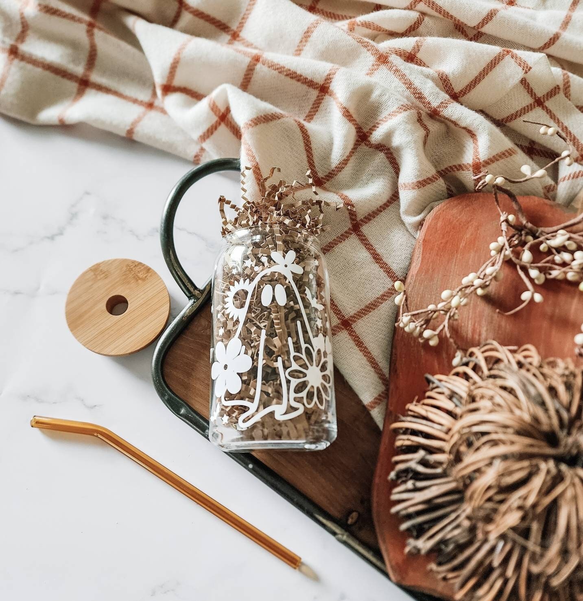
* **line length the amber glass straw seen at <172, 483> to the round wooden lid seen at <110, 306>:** 5 in
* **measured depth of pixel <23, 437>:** 22 in
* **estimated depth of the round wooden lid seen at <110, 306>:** 22 in
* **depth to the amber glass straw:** 21 in
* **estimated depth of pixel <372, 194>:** 21 in
